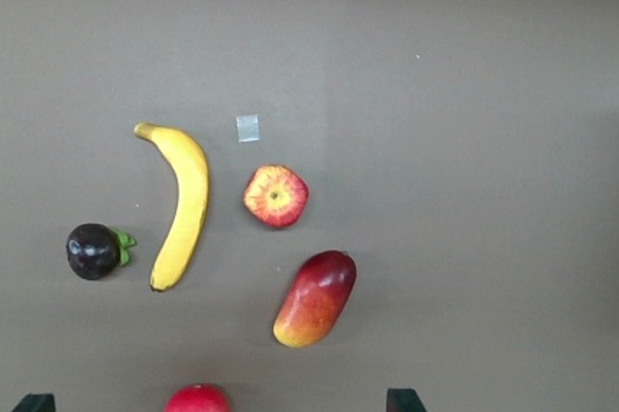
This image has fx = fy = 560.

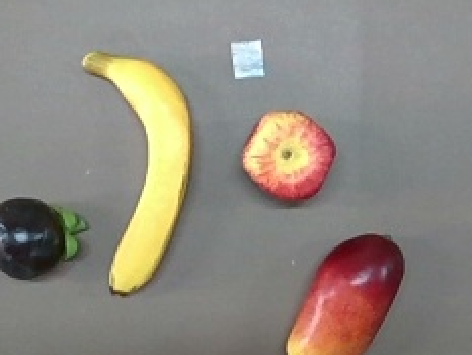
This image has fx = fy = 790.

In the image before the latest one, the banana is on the left.
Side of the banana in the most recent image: left.
